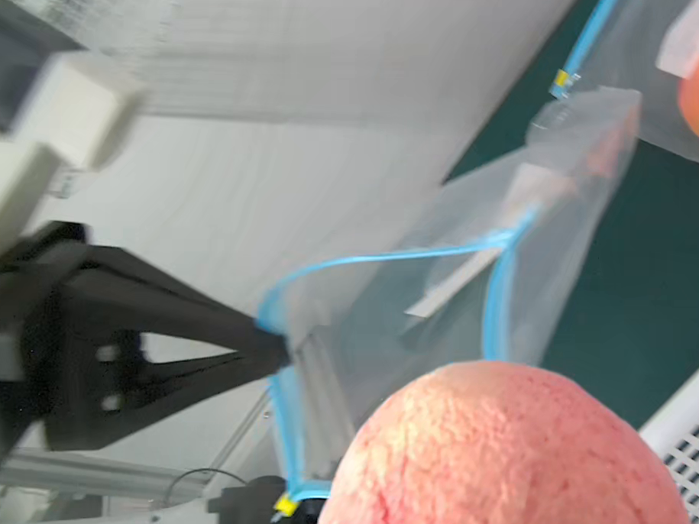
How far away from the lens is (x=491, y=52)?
611mm

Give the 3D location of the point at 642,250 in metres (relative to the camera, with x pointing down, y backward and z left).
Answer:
(-0.011, -0.385, -0.242)

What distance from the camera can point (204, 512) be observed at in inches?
16.96

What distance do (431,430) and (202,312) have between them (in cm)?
15.5

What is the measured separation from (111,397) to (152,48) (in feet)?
1.363

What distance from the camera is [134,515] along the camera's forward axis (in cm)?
42.6

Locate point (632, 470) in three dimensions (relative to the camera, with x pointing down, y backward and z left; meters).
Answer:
(0.034, -0.079, -0.049)

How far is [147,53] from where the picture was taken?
0.560 meters

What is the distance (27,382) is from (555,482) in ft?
0.615

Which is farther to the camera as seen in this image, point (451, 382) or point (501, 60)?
point (501, 60)

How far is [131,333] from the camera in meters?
0.223

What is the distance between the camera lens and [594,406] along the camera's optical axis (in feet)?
0.292

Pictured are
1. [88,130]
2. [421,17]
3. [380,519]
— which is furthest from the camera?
[421,17]

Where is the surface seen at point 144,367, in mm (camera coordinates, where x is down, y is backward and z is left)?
(40, -232, 77)

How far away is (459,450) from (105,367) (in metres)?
0.170

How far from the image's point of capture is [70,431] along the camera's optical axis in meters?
0.218

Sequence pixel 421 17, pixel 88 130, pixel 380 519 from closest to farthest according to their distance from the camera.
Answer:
1. pixel 380 519
2. pixel 88 130
3. pixel 421 17

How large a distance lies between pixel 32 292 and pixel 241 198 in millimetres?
446

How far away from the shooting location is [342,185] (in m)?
0.660

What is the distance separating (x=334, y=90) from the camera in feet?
1.992

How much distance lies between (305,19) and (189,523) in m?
0.443

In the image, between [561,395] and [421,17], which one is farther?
[421,17]

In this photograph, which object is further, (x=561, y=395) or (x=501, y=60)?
(x=501, y=60)
